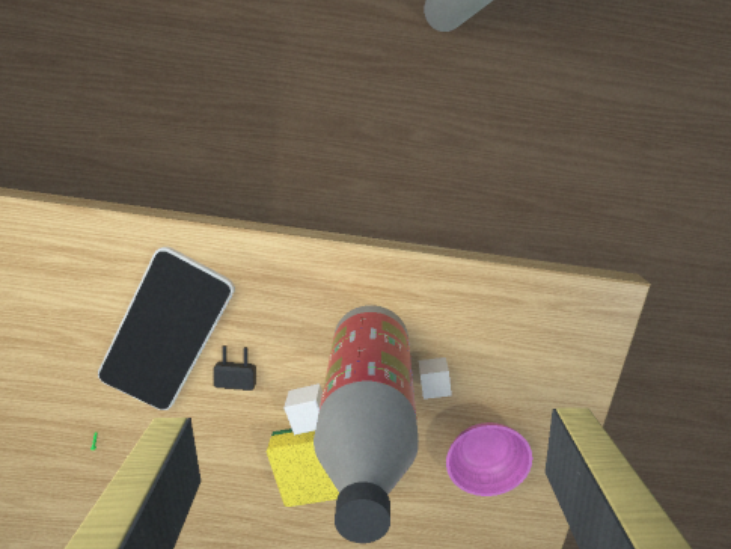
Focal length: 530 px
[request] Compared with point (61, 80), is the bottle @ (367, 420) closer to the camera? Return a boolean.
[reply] True
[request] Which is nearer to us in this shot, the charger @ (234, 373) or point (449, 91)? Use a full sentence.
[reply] Of point (449, 91) and the charger @ (234, 373), the one nearer the lens is the charger @ (234, 373).
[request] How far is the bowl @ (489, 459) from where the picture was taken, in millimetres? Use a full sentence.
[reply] Measured from the camera, the bowl @ (489, 459) is 520 mm away.
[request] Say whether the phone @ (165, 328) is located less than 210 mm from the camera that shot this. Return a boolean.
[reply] False
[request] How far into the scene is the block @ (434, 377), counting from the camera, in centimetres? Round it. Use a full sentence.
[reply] The distance from the camera to the block @ (434, 377) is 47 cm.
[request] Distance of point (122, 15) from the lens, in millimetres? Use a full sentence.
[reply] From the viewpoint of this photo, point (122, 15) is 1167 mm away.
